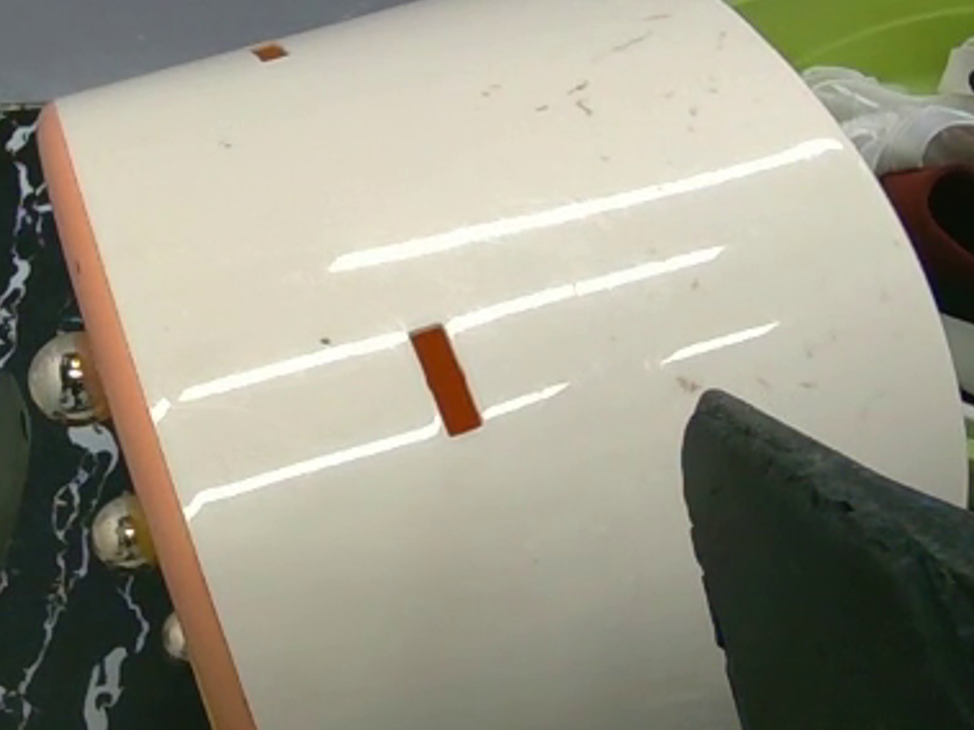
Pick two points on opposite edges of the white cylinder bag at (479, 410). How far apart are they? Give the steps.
Physical size ≈ 16.6 cm
Opposite edges: (150, 528), (913, 257)
Size in pixels = √((913 − 150)² + (528 − 257)²) = 810 px
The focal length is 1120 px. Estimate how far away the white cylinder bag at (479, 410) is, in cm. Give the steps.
Distance from the camera = focal length × physical size / size in pixels = 1120 × 16.6 / 810 = 23.0 cm
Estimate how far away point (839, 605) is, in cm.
9.8
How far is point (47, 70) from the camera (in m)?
0.680
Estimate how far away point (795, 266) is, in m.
0.231
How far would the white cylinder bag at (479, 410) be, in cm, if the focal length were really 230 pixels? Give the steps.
Distance from the camera = focal length × physical size / size in pixels = 230 × 16.6 / 810 = 4.7 cm
